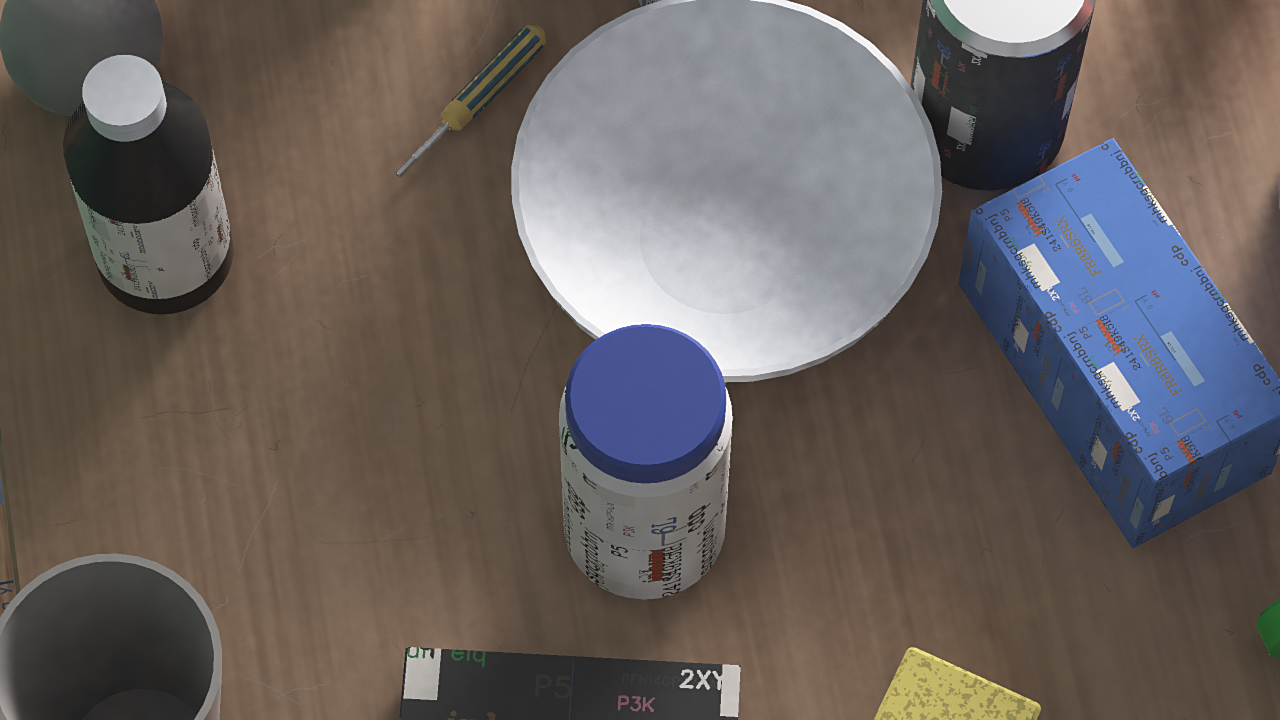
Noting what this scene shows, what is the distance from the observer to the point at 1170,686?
1.437m

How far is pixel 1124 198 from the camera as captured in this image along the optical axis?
144.7 cm

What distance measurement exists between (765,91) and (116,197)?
0.916ft

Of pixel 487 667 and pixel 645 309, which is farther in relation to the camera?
pixel 645 309

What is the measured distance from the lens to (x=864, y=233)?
1502 millimetres

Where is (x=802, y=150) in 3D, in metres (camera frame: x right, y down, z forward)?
(0.067, -0.086, 1.523)

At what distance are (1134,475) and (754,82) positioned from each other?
238 millimetres

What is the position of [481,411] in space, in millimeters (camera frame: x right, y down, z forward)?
(-64, 21, 1484)

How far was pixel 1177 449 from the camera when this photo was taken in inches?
55.26

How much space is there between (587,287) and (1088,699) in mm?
258

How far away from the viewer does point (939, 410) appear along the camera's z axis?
4.871ft

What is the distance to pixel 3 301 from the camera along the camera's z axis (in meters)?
1.504

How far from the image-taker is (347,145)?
5.030 feet

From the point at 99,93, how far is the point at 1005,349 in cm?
37.7

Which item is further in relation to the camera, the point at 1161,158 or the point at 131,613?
the point at 1161,158

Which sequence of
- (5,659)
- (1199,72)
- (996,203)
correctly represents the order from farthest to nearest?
1. (1199,72)
2. (996,203)
3. (5,659)

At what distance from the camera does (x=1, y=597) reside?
7.960 feet
